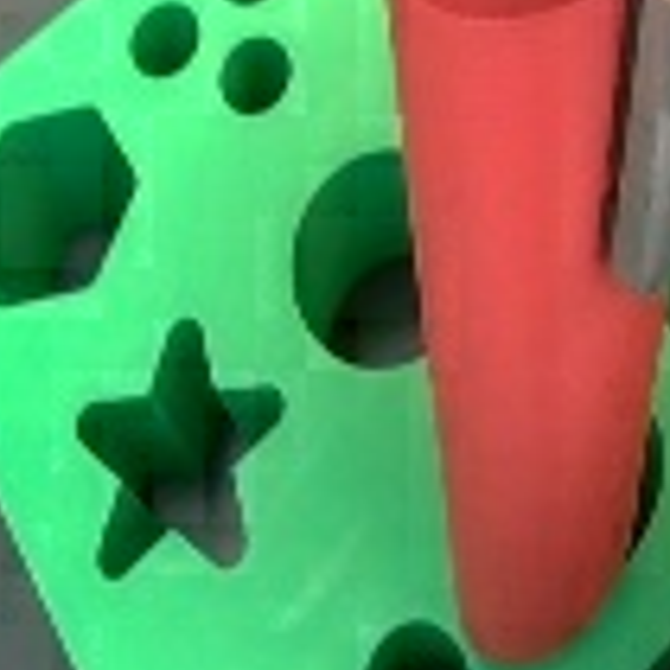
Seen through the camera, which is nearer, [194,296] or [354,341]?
[194,296]

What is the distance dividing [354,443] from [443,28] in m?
0.157

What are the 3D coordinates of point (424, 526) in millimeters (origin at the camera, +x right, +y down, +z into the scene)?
(23, 37, 257)

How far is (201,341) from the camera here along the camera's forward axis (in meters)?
0.295

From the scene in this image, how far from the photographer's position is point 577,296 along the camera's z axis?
0.472ft

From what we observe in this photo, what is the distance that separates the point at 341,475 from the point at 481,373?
113mm

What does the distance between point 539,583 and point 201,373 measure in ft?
0.459

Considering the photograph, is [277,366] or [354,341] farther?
[354,341]

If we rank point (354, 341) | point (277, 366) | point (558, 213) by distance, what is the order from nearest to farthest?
point (558, 213) → point (277, 366) → point (354, 341)

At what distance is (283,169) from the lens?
11.73 inches

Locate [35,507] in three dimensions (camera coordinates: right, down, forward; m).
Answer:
(-0.078, 0.034, 0.278)

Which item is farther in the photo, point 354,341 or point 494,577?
point 354,341

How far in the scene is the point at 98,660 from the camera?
0.858 ft

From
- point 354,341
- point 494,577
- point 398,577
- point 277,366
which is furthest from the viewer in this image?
point 354,341

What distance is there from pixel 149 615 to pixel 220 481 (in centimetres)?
6.4

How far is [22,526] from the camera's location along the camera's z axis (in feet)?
0.908

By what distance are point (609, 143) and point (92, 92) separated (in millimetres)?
222

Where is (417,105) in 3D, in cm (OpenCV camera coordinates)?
(1.1, -2.3, 13.1)

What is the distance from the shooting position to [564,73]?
4.67 inches

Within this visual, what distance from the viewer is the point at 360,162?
0.974 feet

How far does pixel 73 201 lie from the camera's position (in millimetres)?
350

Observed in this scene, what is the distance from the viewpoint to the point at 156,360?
285 mm

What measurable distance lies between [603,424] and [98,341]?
0.167 metres
